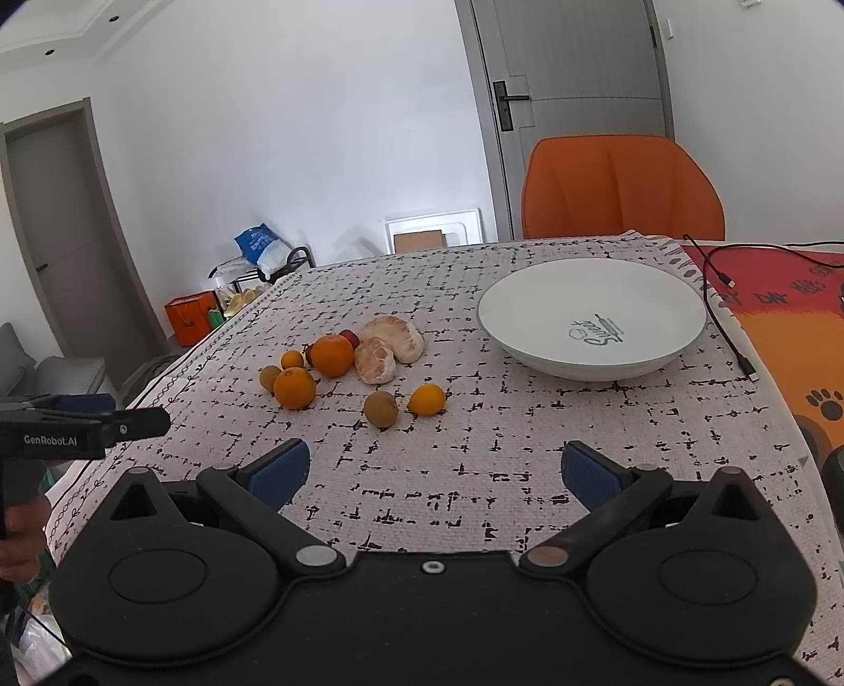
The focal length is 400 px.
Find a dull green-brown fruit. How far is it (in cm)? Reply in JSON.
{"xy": [379, 408], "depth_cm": 28.8}
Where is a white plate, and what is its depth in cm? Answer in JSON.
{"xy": [584, 317], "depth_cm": 36.5}
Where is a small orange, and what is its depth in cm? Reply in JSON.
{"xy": [294, 387], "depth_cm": 32.6}
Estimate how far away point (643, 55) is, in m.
1.18
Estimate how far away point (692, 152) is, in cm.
119.6
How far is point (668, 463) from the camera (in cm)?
20.7
